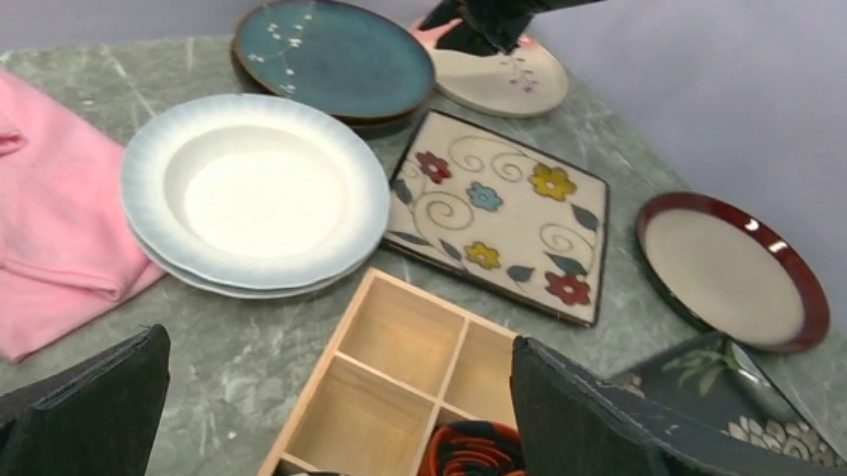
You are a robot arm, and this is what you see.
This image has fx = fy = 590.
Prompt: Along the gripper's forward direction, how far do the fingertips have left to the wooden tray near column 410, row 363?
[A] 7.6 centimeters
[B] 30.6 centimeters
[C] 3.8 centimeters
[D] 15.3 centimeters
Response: D

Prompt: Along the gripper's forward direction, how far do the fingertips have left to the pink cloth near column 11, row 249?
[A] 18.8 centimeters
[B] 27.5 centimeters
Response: A

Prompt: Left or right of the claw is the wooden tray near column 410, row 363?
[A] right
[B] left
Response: A

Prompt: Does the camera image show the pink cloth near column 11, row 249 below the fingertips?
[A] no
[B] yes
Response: A

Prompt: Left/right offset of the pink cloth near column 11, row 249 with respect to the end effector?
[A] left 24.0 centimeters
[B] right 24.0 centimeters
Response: A

